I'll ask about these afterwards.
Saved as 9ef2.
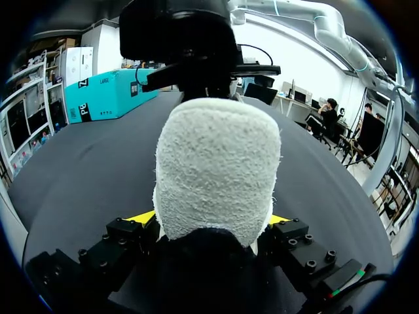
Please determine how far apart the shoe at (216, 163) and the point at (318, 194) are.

The distance of the shoe at (216, 163) from the point at (318, 194) is about 21.7 cm.

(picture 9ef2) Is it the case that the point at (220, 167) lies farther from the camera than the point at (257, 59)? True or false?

False.

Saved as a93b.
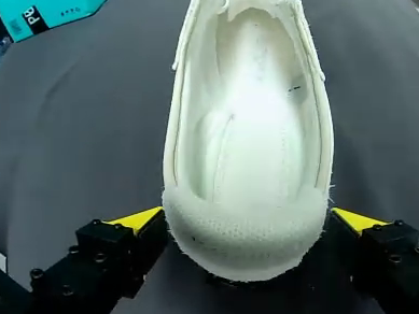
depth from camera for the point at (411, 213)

The point at (411, 213) lies at roughly 13.5 cm from the camera.

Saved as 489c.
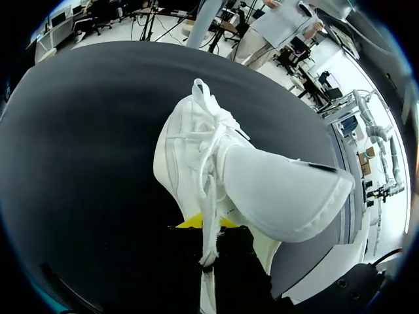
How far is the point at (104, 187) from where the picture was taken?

The range from the camera to the point at (104, 187) is 14.1 cm.

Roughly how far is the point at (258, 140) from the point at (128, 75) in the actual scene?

The point at (258, 140) and the point at (128, 75) sit about 30.0 cm from each other.

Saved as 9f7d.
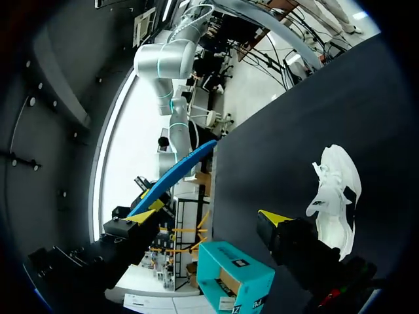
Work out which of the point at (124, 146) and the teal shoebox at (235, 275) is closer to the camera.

In the depth comparison of the point at (124, 146) and the teal shoebox at (235, 275), the closer one is the teal shoebox at (235, 275).

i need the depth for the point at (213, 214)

Along the camera's viewing axis, the point at (213, 214) is 90.5 cm out.

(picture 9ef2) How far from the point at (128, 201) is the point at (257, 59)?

As the crow flies, the point at (257, 59) to the point at (128, 201) is 350.1 cm.

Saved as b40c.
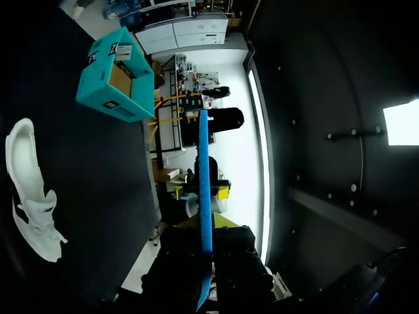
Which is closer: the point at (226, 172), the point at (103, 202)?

The nearer to the camera, of the point at (226, 172) and the point at (103, 202), is the point at (103, 202).

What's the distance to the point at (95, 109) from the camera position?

Relative to the camera, the point at (95, 109) sits at a depth of 35.8 cm.

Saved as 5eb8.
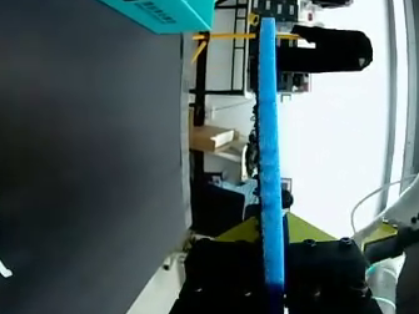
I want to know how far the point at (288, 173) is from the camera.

Relative to the camera, the point at (288, 173) sits at a depth of 309.2 cm.

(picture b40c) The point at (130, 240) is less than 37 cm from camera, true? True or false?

False.

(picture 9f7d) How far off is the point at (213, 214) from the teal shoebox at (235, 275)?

As the crow flies, the teal shoebox at (235, 275) to the point at (213, 214) is 58.1 cm.

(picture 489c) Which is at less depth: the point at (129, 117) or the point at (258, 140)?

Looking at the point at (129, 117) and the point at (258, 140), what sits nearer the lens is the point at (129, 117).

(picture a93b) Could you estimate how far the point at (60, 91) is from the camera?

Along the camera's viewing axis, the point at (60, 91) is 24.1 cm out.

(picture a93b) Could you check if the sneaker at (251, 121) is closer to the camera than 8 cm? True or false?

False.

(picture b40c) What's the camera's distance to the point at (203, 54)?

Measured from the camera, the point at (203, 54) is 266.5 cm away.

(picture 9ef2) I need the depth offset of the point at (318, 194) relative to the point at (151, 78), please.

Seen from the camera, the point at (318, 194) lies further off than the point at (151, 78) by about 6.4 cm.

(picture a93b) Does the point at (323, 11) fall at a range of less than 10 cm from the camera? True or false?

False.

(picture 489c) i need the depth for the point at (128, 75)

The distance between the lens and the point at (128, 75) is 20.6 cm.

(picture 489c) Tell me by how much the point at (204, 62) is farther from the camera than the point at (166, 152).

The distance from the camera to the point at (204, 62) exceeds that to the point at (166, 152) by 13.9 cm.

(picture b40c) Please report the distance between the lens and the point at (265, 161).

From where the picture was taken, the point at (265, 161) is about 292.5 cm away.

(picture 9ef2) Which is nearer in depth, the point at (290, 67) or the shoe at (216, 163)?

Measured from the camera, the closer of the point at (290, 67) and the shoe at (216, 163) is the shoe at (216, 163).

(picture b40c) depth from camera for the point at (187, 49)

From where the picture was taken, the point at (187, 49) is about 245.2 cm away.

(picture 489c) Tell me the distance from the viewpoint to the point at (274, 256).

The distance from the camera to the point at (274, 256) comes out to 19.7 cm.

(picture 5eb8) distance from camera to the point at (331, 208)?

Measured from the camera, the point at (331, 208) is 305.0 cm away.

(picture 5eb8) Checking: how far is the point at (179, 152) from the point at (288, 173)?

A straight line from the point at (179, 152) to the point at (288, 173) would be 242.0 cm long.

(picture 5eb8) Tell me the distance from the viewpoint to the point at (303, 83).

The range from the camera to the point at (303, 83) is 261.1 cm.

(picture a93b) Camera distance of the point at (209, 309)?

Measured from the camera, the point at (209, 309) is 13.7 cm away.

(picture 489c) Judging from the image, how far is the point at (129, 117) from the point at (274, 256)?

Taking depth into account, the point at (129, 117) and the point at (274, 256) are 35.6 cm apart.

